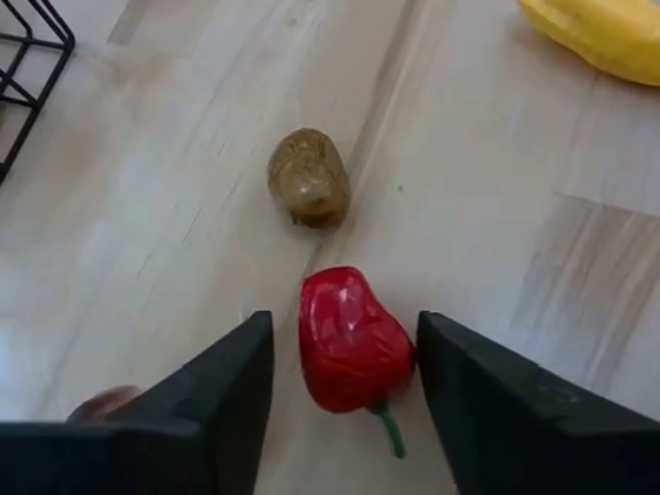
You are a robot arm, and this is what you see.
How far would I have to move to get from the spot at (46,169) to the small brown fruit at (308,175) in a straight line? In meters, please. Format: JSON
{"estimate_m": 0.112}
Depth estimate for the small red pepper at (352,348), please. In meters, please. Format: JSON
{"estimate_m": 0.098}
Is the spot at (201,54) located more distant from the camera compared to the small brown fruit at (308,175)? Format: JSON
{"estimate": true}
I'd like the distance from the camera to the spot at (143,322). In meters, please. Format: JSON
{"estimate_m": 0.137}
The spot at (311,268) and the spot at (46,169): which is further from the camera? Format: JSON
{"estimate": "spot at (46,169)"}
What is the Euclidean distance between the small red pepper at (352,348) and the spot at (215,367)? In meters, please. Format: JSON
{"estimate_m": 0.035}
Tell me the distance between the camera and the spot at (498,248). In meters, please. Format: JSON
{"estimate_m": 0.122}
